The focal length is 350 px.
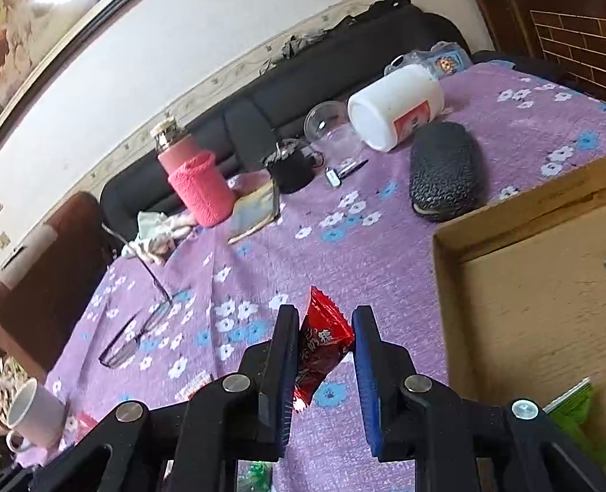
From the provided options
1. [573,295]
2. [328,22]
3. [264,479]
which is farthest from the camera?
[328,22]

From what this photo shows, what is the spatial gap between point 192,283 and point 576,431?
1.482ft

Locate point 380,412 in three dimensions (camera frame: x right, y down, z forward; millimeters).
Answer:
(17, 39, 73)

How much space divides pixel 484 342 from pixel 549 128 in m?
0.24

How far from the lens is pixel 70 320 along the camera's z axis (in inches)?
51.13

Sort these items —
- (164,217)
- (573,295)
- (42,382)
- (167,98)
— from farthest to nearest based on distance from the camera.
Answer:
(167,98)
(42,382)
(164,217)
(573,295)

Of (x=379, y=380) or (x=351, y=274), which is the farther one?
(x=351, y=274)

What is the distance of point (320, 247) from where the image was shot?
35.9 cm

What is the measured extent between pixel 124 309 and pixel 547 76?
125.4 cm

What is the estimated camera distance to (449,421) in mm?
65

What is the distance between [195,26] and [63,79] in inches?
31.54

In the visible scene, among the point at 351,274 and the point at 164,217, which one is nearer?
the point at 351,274

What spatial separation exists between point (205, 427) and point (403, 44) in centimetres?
150.3

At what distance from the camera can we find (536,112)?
310 millimetres

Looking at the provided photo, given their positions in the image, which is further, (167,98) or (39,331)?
(167,98)

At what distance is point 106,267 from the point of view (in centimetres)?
158.1

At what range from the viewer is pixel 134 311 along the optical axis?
492 millimetres

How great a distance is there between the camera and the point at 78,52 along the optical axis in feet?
4.40

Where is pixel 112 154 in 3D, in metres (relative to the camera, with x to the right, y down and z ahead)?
(-1.034, -0.474, 1.658)

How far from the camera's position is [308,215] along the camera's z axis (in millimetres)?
426

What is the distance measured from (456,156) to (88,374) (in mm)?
527

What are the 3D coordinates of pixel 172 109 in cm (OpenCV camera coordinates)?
(-65.0, -66.3, 155.8)

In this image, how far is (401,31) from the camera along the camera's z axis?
121.0cm
